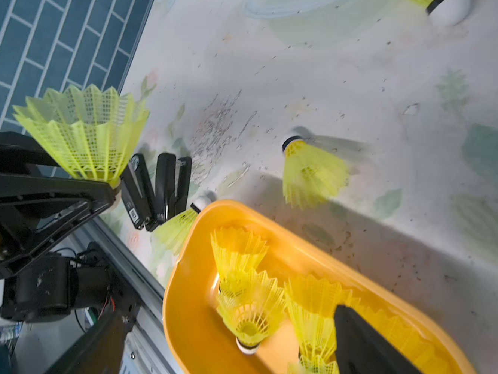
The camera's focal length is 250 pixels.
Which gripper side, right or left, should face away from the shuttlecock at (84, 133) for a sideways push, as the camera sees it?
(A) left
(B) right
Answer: B
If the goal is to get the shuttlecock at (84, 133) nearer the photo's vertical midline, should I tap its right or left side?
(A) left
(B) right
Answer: A
